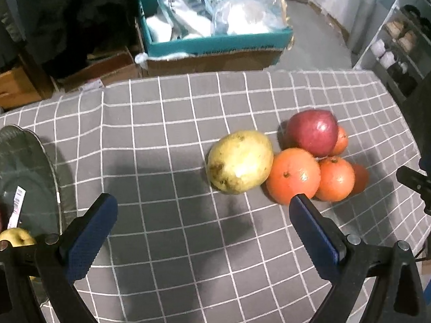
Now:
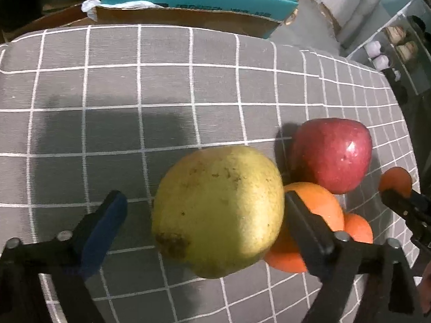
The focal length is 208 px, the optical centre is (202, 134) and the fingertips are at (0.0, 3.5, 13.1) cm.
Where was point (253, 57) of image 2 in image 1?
[256, 84]
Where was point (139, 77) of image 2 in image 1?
[192, 104]
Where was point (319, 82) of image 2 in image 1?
[306, 91]
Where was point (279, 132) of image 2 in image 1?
[279, 127]
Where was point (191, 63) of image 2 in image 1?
[220, 93]
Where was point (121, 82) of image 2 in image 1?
[182, 108]
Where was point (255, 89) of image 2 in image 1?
[260, 103]
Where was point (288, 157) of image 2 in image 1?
[286, 140]
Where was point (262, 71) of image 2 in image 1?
[263, 92]
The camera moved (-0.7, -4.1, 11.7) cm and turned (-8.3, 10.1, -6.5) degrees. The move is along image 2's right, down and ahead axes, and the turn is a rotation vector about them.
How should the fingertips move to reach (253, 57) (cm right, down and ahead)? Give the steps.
Match in image 1: (256, 84)
Lens distortion: small
Without the rotation = (256, 84) rotated by (8.3, -10.1, 6.5) degrees = (227, 58)
Parallax in x = 227 − 253 = -26 px
Pixels from centre = 227 − 202 = 25 px
Depth = (focal length × move right − pixels from centre × move ahead) / parallax = (208 × (-0.7) − 25 × 11.7) / (-26) = (-145.6 − 292.5) / (-26) = -438.1 / (-26) = 16.9 cm
Right of the camera ≈ 4.4 cm
Down from the camera ≈ -6.7 cm
From the fingertips = (right, down, depth) − fingertips = (4.4, -6.7, 16.9) − (0.0, 3.5, 13.1) = (4.4, -10.2, 3.8) cm
Is that point where the fingertips would close? no
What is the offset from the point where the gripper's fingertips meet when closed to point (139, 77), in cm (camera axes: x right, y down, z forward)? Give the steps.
Match in image 1: (192, 104)
Lens distortion: too large to triangulate
Estimated depth ≈ 14.5 cm
Right of the camera ≈ -4.6 cm
Down from the camera ≈ -4.2 cm
From the fingertips = (right, down, depth) − fingertips = (-4.6, -4.2, 14.5) − (0.0, 3.5, 13.1) = (-4.6, -7.7, 1.4) cm
Is that point where the fingertips would close? no
